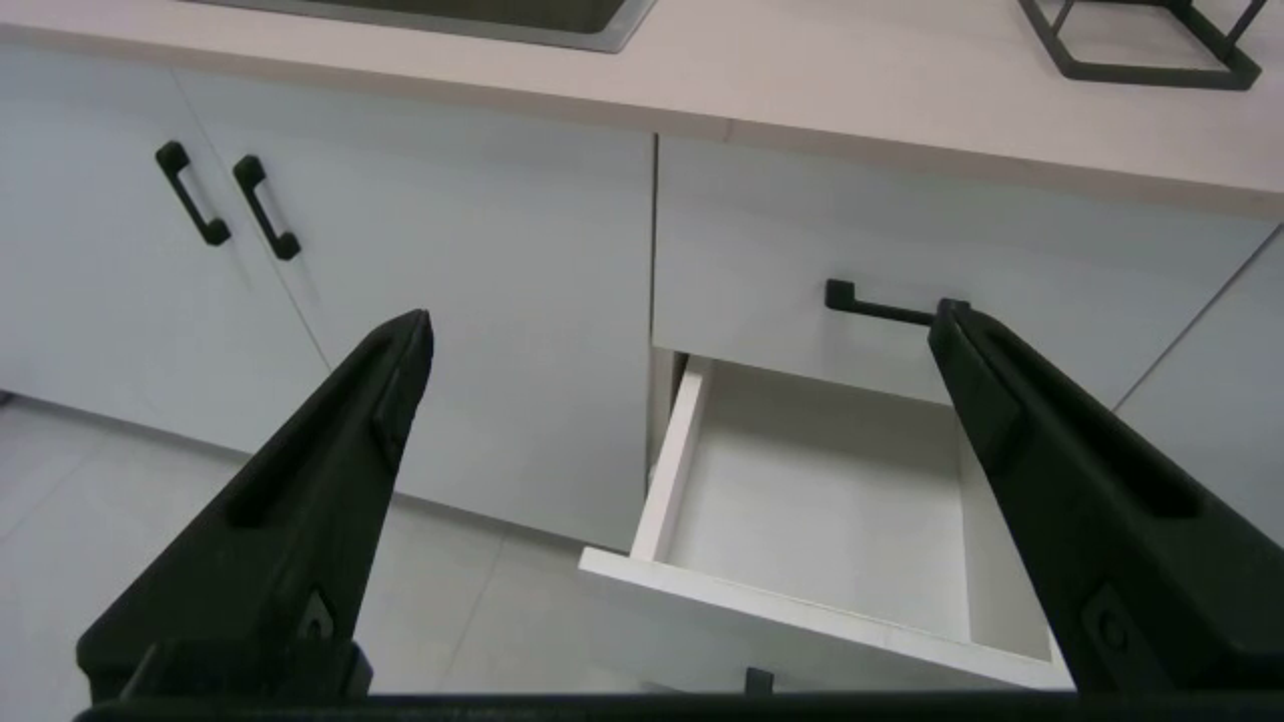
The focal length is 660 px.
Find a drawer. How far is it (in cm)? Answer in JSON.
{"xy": [1098, 273], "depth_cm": 43.9}
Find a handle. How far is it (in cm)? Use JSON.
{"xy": [247, 171], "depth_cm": 55.5}
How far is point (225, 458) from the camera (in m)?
1.128
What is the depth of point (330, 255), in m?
0.624
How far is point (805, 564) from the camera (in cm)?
64.7
